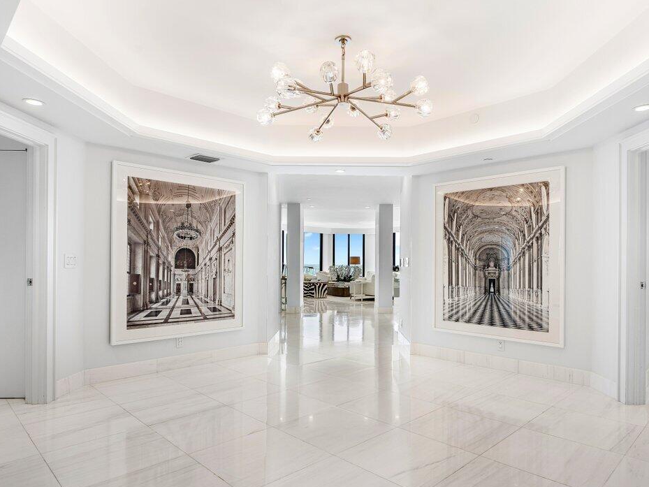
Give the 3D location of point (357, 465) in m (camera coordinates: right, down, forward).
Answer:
(0.21, 1.40, 2.60)

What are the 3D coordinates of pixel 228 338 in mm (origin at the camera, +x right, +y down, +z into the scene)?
(-1248, 1254, 5537)

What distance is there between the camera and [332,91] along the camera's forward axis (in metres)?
3.25

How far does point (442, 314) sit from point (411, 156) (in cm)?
209

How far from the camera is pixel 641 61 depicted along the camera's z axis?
9.88 feet

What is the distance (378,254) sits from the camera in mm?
10446

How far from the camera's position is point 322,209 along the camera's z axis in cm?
1152

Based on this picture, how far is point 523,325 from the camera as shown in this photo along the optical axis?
15.7 feet

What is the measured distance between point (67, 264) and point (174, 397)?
169 centimetres

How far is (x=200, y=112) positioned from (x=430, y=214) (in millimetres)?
3133

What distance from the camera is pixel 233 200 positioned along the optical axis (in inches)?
219

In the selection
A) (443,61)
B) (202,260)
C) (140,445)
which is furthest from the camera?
(202,260)

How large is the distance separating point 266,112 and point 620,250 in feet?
11.3

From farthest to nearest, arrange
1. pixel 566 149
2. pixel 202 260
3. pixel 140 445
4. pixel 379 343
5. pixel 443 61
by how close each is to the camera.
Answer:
pixel 379 343 → pixel 202 260 → pixel 566 149 → pixel 443 61 → pixel 140 445

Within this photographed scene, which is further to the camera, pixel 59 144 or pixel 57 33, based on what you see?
pixel 59 144

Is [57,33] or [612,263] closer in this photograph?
[57,33]

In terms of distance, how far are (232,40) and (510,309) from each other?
4.06 meters

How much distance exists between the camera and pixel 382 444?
2.90m

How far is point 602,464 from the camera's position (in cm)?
258

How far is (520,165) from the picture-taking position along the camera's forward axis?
4.86 m

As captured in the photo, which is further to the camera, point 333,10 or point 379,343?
point 379,343

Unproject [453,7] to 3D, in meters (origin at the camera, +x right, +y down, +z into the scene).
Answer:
(0.87, -1.58, 2.88)

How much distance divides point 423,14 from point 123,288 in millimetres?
3946
